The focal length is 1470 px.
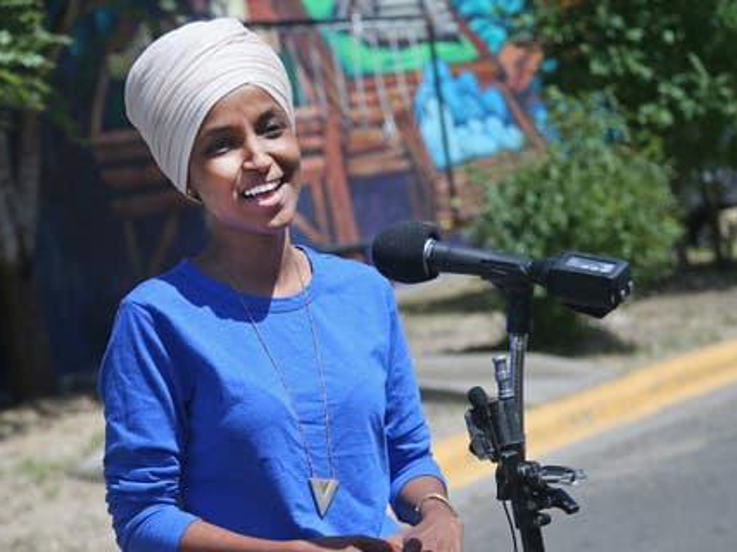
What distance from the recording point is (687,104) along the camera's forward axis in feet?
40.2

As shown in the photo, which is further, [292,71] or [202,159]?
[292,71]

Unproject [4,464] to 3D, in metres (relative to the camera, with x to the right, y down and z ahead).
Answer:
(-2.01, 1.04, 8.07)

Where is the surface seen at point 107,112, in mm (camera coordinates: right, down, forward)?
(-2055, -1287, 11579)

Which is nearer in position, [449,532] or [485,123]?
[449,532]

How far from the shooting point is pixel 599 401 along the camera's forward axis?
8.56 metres

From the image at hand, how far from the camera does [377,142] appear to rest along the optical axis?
1462 centimetres

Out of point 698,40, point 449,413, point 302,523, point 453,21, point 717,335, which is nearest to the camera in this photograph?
point 302,523

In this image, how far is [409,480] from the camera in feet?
7.61

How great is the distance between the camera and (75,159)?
11159 mm

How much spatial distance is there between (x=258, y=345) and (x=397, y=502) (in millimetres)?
371

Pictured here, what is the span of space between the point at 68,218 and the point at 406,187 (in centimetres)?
466

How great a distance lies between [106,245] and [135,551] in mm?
9549

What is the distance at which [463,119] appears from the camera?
1554cm

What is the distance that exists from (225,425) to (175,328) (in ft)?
0.51

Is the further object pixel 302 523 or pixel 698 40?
pixel 698 40

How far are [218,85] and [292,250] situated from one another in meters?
0.32

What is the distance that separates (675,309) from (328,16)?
188 inches

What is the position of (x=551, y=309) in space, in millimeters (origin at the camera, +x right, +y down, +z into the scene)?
(1227, 226, 9938)

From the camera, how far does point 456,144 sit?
15.4 m

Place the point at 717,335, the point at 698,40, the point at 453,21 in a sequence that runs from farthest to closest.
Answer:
the point at 453,21 > the point at 698,40 > the point at 717,335

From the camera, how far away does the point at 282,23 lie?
43.7ft

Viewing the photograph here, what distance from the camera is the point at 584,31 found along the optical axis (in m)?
12.6
